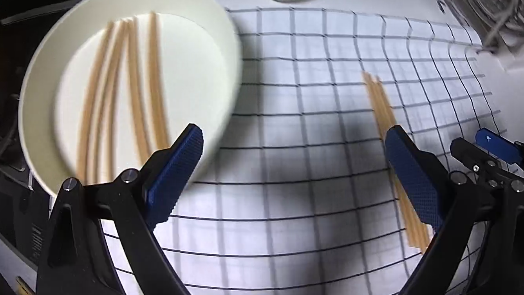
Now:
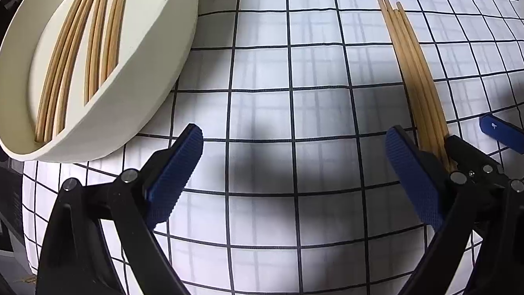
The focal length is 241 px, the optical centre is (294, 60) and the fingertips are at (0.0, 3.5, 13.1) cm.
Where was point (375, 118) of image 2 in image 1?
[363, 162]
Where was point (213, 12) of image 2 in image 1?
[239, 83]
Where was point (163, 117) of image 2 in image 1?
[209, 168]
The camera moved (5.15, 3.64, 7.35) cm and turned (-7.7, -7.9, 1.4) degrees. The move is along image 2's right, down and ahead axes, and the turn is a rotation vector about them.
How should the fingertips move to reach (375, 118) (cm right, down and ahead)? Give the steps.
In image 1: (363, 162)
Lens distortion: too large to triangulate
Depth by eye ≈ 17.1 cm
Right of the camera ≈ 6.1 cm
Down from the camera ≈ 4.3 cm
From the fingertips = (right, down, depth) − fingertips = (6.1, 4.3, 17.1) − (0.0, 3.5, 13.1) = (6.1, 0.8, 4.0) cm
Between the fingers? no
